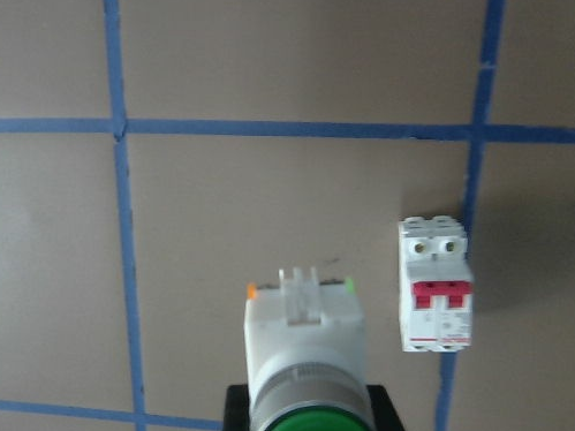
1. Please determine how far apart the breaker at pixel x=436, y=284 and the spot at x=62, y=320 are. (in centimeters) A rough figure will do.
29
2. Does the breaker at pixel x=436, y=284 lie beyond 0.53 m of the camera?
No.
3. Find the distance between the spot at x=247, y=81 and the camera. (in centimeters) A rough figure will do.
35
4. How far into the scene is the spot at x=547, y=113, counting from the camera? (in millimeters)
329
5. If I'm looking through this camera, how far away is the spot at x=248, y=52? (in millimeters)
347
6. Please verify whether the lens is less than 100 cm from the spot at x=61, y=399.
Yes.
